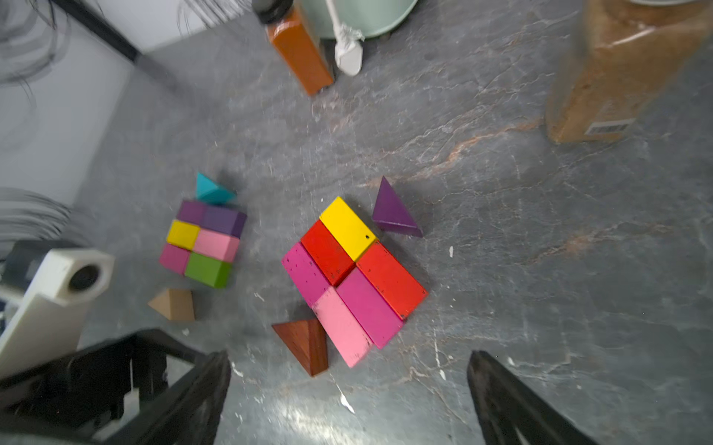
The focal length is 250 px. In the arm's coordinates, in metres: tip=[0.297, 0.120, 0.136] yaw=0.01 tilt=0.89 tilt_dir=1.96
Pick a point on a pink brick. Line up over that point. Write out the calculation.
Pink brick: pixel (350, 339)
Going straight down, the gripper lands at: (415, 338)
Error right in the picture ≈ -0.051 m
Error up in the picture ≈ 0.000 m
Picture right, in the arm's axes = (cos(yaw), sin(yaw)) = (cos(0.01), sin(0.01)) = (1.000, 0.010)
Picture up, in the arm's axes = (-sin(yaw), cos(yaw)) = (-0.010, 1.000)
Move = error right · picture right + error up · picture up = -0.051 · (1.000, 0.010) + 0.000 · (-0.010, 1.000) = (-0.051, -0.001) m
Goal = tip + move = (0.297, 0.120) + (-0.051, -0.001) = (0.246, 0.119) m
Length of the move = √((-0.051)² + (-0.001)²) = 0.051 m
Lined up to begin with (within 0.02 m)? 0.051 ≥ 0.02, so no
